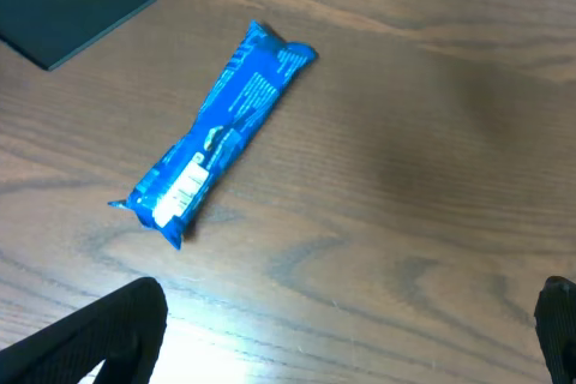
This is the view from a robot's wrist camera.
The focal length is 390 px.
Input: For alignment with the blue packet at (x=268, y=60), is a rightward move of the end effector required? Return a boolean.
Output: False
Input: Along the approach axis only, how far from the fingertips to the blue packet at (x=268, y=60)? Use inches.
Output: 8.7
